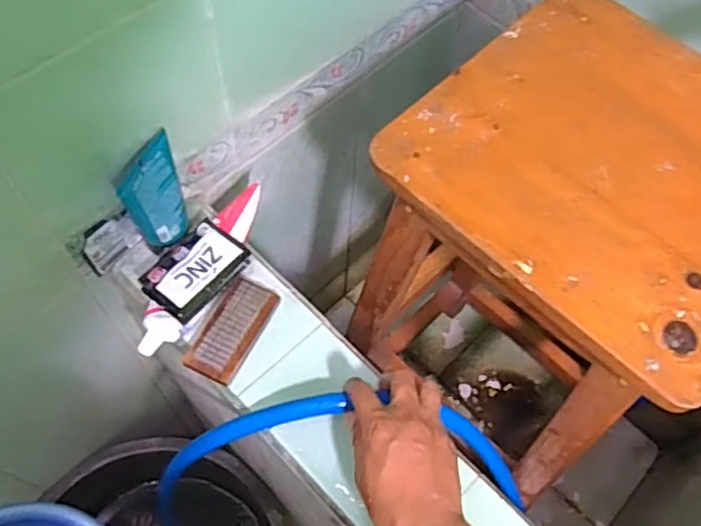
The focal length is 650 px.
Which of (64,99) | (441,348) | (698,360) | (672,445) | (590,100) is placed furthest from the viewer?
(441,348)

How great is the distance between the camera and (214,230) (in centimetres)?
64.3

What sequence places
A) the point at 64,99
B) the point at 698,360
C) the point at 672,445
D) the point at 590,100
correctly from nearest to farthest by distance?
the point at 698,360 < the point at 64,99 < the point at 590,100 < the point at 672,445

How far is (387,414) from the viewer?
1.676 ft

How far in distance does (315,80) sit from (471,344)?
2.450 feet

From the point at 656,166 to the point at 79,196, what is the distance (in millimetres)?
477

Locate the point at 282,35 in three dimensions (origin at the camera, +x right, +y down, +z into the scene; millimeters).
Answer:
(-66, -220, 628)

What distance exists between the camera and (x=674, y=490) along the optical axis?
101.5cm

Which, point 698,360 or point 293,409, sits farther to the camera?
point 293,409

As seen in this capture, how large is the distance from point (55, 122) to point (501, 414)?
101.9 centimetres

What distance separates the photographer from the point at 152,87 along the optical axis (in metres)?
0.542

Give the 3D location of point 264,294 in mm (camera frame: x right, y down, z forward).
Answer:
(-82, 30, 620)

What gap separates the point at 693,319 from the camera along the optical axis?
44.7 cm

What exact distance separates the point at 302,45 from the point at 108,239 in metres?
0.275

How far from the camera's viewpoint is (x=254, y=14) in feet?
1.902

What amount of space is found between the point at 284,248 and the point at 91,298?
0.352 metres

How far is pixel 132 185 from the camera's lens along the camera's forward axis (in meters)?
0.548

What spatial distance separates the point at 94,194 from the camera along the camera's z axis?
1.874ft

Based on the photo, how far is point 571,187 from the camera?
49.9cm

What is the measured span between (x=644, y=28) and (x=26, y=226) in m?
0.566

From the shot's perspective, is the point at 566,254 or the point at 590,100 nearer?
the point at 566,254

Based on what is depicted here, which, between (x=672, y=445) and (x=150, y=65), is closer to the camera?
(x=150, y=65)

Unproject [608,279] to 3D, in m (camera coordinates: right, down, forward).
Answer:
(0.183, 0.012, 0.461)
